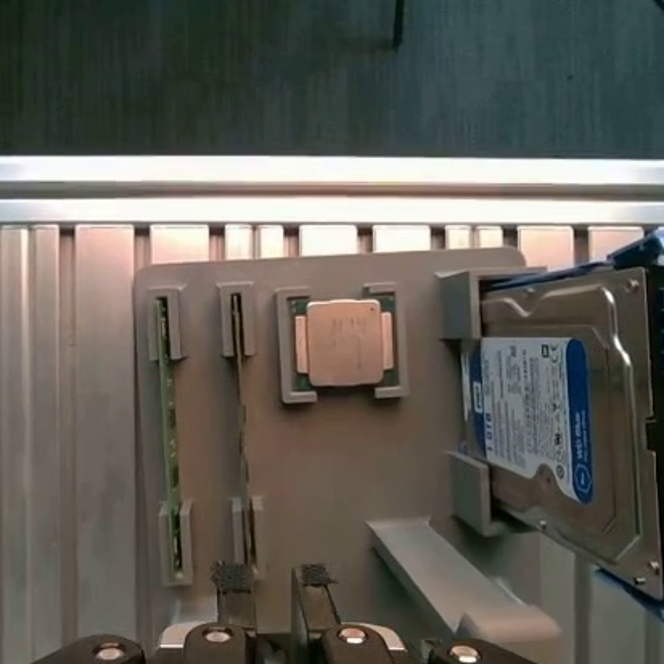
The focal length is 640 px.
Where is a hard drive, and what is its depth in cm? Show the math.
Location: (566, 425)
Edge pixels: (595, 267), (595, 561)
Size in pixels = 561 - 267 = 294 px
Physical size ~ 10.2 cm
Distance from the camera = focal length * physical size / size in pixels = 640 * 10.2 / 294 = 22.2 cm
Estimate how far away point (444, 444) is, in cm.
33.5
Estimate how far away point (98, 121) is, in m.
1.178
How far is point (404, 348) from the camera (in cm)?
32.3
